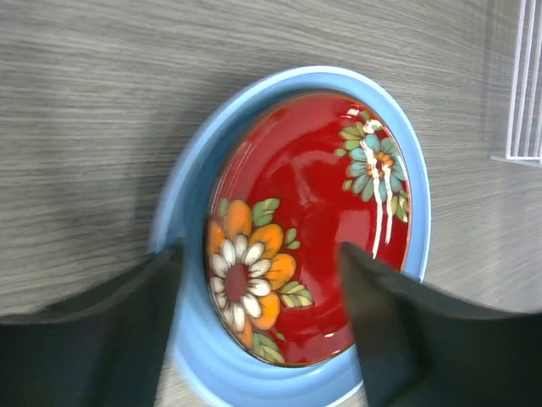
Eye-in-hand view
**Question:** Would you say the spot at (520,59) or the spot at (174,282) is farther from the camera?
A) the spot at (174,282)
B) the spot at (520,59)
**Answer:** B)

**Question:** Is the spot at (266,215) less than 4 inches away from where the picture was taken?
A) No
B) Yes
**Answer:** A)

**Question:** what is distance of the spot at (207,163) to the camera
A) 19.2 inches
B) 3.1 inches
C) 10.5 inches
D) 5.7 inches
**Answer:** D)

